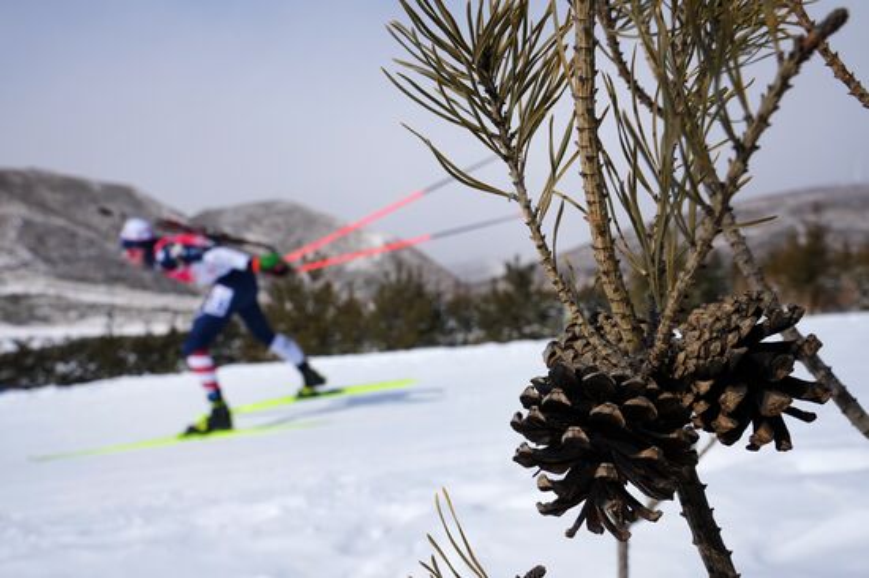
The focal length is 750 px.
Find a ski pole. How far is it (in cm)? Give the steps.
Pixel: (398, 245)
Edge pixels: (296, 269), (515, 217)
Apparent size = √((515 − 296)² + (269 − 217)²) = 225 px
True size ≈ 126.1 cm
Distance from the camera = focal length × true size / apparent size = 750 × 126.1 / 225 = 420.3 cm
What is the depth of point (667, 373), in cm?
133.7
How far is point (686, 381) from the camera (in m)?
1.333
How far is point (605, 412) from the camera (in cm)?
130.4
